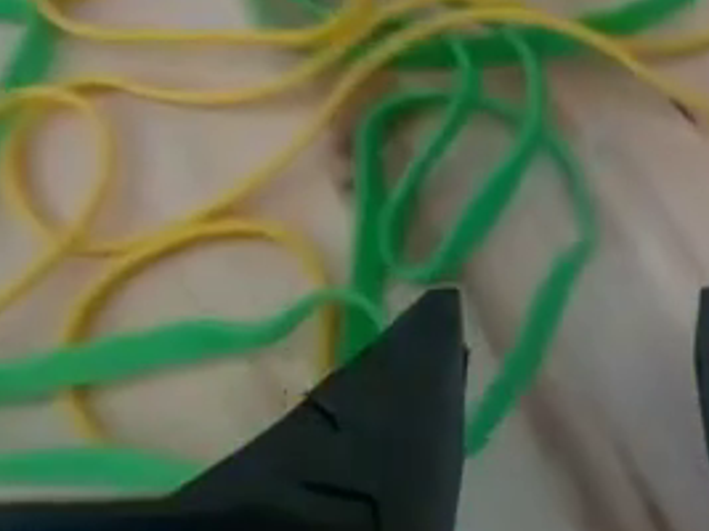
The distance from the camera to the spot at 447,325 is 9.2 centimetres.
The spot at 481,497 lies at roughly 12.4 centimetres from the camera.
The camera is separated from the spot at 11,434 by 14.6 centimetres.
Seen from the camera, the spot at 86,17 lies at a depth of 16.3 centimetres.
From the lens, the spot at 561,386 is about 12.4 centimetres away.
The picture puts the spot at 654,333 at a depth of 12.1 centimetres.
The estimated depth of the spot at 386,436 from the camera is 7.0 centimetres.
